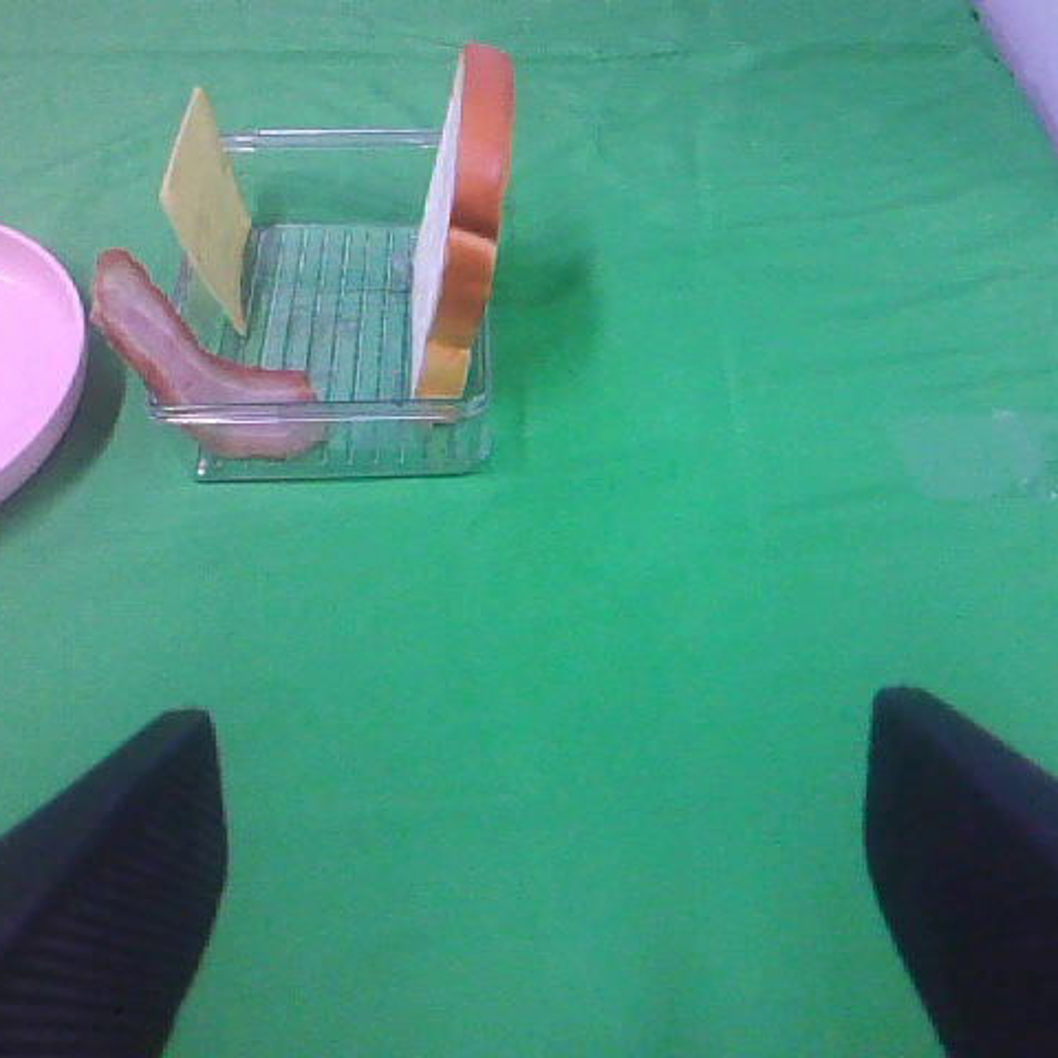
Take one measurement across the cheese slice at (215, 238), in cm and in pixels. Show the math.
Actual size: about 9.0 cm
Edge pixels: (179, 133), (246, 326)
Size in the image = sqrt((246 - 179)^2 + (326 - 133)^2) = 204 px
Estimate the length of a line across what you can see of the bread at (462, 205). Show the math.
Actual size: about 14.0 cm
Edge pixels: (433, 398), (487, 47)
Size in the image = sqrt((487 - 433)^2 + (398 - 47)^2) = 355 px
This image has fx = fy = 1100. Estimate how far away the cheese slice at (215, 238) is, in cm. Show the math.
Distance from the camera = focal length * actual size / size in the image = 1100 * 9.0 / 204 = 48.5 cm
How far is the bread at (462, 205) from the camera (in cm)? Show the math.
Distance from the camera = focal length * actual size / size in the image = 1100 * 14.0 / 355 = 43.4 cm
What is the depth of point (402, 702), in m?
0.397
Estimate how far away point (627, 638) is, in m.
0.416
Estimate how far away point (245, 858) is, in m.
0.360
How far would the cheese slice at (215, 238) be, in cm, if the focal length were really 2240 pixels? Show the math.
Distance from the camera = focal length * actual size / size in the image = 2240 * 9.0 / 204 = 98.8 cm
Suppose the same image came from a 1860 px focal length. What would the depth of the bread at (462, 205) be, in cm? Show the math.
Distance from the camera = focal length * actual size / size in the image = 1860 * 14.0 / 355 = 73.4 cm
